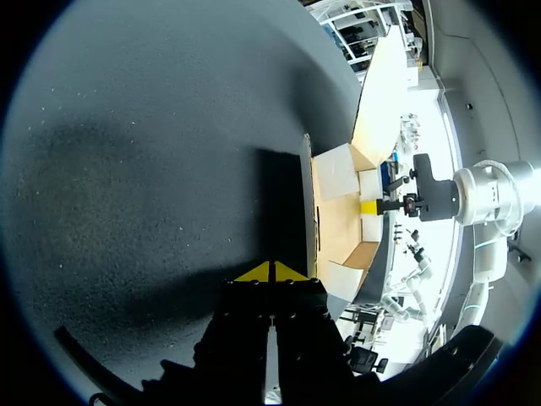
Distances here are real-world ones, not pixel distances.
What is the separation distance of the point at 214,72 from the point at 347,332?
484.1cm

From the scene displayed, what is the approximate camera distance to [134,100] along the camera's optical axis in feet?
0.177

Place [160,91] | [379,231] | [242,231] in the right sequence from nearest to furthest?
[160,91] → [242,231] → [379,231]

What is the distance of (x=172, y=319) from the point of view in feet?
0.204

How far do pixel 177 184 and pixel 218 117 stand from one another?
45 mm

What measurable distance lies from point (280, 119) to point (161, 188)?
4.08 inches

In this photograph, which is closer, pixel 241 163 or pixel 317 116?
pixel 241 163

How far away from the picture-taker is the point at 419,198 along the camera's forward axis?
21.6 cm

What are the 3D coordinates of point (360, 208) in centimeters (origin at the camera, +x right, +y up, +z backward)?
(16.1, -1.8, -29.7)

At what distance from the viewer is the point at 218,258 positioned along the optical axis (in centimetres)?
8.7

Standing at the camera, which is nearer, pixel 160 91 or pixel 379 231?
pixel 160 91

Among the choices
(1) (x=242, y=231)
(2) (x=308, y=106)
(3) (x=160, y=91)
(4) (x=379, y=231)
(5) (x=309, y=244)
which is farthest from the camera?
(4) (x=379, y=231)

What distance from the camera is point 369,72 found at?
91mm

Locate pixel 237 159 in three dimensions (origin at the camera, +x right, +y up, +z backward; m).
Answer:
(-0.020, 0.022, -0.100)

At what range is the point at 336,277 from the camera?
0.144m

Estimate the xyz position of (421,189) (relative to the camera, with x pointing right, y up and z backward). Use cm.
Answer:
(24.1, 1.5, -21.4)

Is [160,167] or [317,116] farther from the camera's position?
[317,116]

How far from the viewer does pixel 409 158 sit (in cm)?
356.6

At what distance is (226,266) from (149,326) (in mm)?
55

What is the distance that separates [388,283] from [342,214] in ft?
6.356

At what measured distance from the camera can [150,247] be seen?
0.061 m

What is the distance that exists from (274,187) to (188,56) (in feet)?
0.345

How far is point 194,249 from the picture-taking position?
0.254 feet
